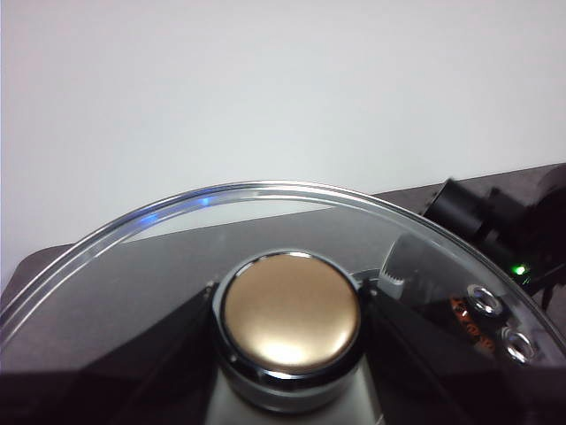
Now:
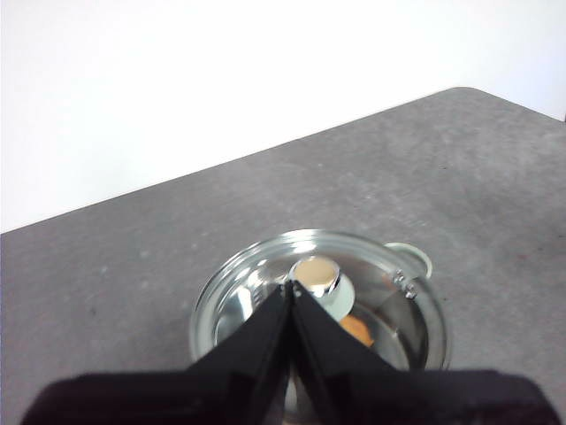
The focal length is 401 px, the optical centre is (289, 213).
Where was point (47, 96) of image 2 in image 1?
[203, 130]
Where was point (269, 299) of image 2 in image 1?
on the gripper
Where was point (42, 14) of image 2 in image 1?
[215, 67]
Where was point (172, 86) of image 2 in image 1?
[299, 132]
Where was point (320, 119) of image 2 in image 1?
[426, 178]
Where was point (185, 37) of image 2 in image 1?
[318, 94]
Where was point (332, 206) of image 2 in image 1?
hidden
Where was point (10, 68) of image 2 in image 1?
[182, 105]
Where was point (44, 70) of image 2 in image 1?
[206, 109]
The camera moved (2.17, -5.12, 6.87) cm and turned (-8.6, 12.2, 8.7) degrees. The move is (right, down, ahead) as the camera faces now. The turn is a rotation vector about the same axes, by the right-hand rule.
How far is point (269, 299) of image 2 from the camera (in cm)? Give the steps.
Same point in image 1: it moves with the camera, so can't triangulate
Depth by eye ≈ 11.4 cm
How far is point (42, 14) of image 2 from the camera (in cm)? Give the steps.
Same point in image 1: (215, 67)
Lens distortion: small
Corrected for the turn = (215, 67) rotated by (8.6, -12.2, -8.7) degrees = (83, 2)
Parallax in x = 83 − 42 = 41 px
Pixels from centre = 83 − 289 = -206 px
Depth = (focal length × move right − pixels from centre × move ahead) ÷ parallax = (401 × 2.17 − (-206) × 6.87) ÷ 41 = (870.17 − (-1415.22)) ÷ 41 = 2285.39 ÷ 41 = 55.7 cm
